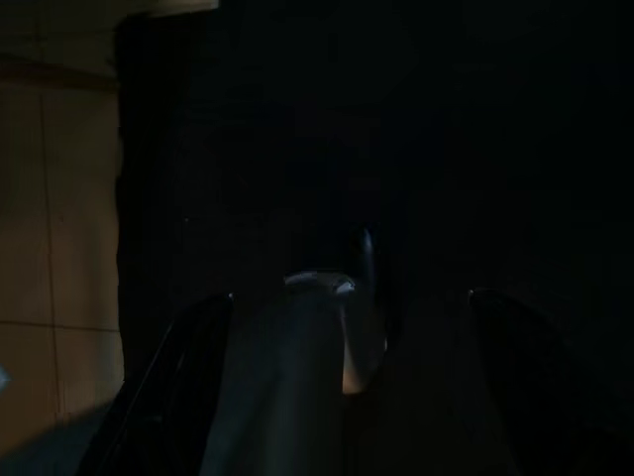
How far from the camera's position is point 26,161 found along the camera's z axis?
0.884 m

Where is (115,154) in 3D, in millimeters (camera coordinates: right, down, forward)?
(-408, -161, 811)

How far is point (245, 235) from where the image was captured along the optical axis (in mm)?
662

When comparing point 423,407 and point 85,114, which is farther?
point 85,114

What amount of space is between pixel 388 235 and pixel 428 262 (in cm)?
7.0

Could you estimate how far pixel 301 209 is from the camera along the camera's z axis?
2.093ft

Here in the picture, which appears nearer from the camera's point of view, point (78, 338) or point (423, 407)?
point (423, 407)

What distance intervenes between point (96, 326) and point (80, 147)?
370 millimetres

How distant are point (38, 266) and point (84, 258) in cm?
13.6

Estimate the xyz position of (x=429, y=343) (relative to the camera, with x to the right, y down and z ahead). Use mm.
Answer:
(158, 155, 566)

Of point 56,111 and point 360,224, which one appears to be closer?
point 360,224

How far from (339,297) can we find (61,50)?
0.825 metres

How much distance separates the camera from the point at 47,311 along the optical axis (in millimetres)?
865

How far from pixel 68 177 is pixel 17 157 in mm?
154

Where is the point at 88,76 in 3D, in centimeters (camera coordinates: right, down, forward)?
(-43.9, -30.1, 76.9)

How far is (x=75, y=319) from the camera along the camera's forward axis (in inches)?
32.52

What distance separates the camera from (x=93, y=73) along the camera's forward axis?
2.604ft

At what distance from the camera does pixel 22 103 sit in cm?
88.1

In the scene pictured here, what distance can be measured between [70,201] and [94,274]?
0.169 meters

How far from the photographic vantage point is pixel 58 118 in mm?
852

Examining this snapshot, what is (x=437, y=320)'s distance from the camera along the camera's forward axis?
57.0 centimetres
